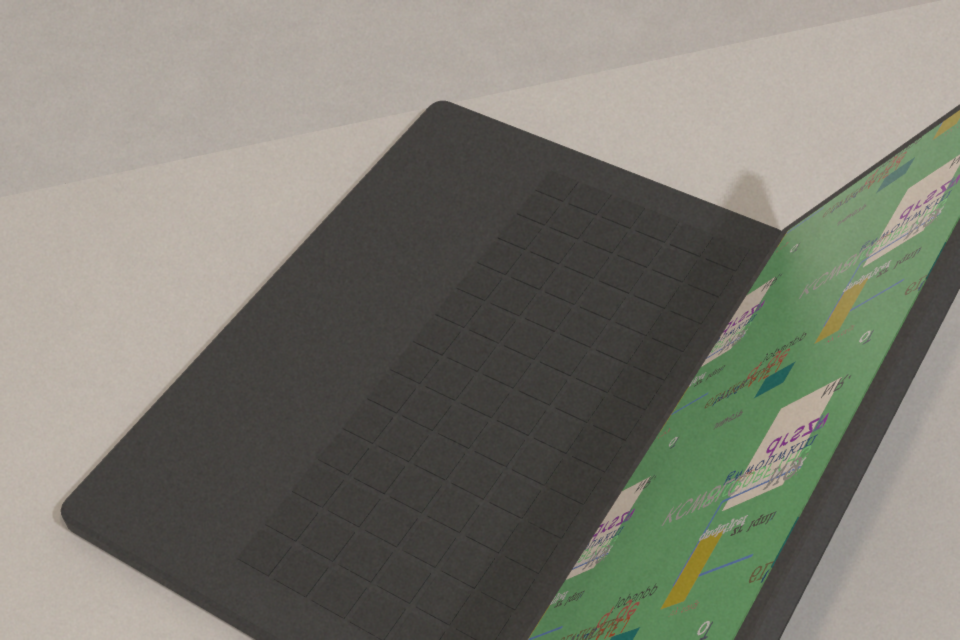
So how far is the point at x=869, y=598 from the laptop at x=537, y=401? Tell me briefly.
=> 16cm or so.
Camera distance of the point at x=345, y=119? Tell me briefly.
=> It's roughly 190cm from the lens.
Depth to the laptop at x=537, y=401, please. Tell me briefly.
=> 62cm.
